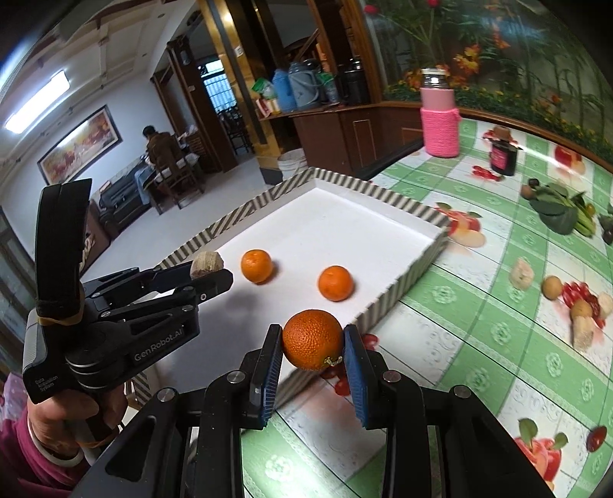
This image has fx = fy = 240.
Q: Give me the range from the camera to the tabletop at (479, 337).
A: 0.154 metres.
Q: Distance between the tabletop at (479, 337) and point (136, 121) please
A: 5.347 metres.
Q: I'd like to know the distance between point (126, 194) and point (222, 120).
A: 2.268 metres.
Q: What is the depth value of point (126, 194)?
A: 3.276 metres.
